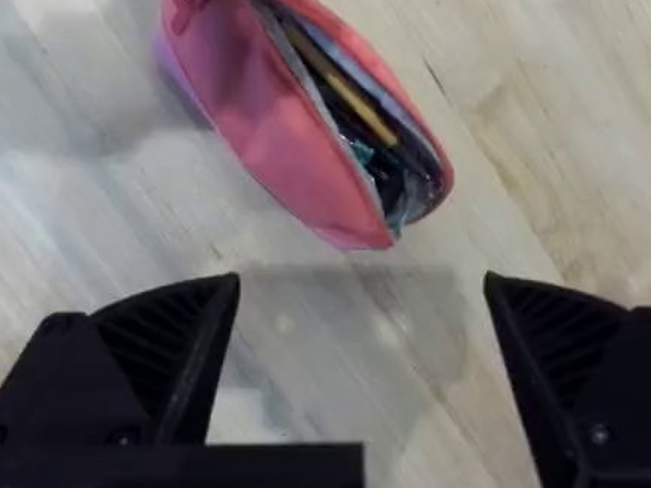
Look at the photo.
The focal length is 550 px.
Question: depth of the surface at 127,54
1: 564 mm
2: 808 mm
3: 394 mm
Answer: 3: 394 mm

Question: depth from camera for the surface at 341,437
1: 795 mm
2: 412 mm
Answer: 2: 412 mm

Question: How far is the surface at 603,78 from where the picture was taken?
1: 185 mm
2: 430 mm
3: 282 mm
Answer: 2: 430 mm

